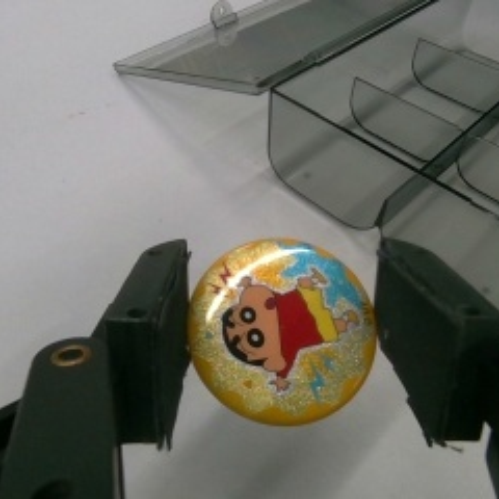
If the round badge seen at (281, 323) and the lid seen at (260, 44) were lined up directly in front of the lens without changing how far each is from it, which would be at least partly hidden, the lid seen at (260, 44) or the round badge seen at (281, 323)?
Options: the round badge | the lid
Answer:
the lid
At a constant speed, which of the round badge seen at (281, 323) or the lid seen at (260, 44) would the camera reach later if heading straight for it?
Options: the round badge | the lid
Answer:
the lid
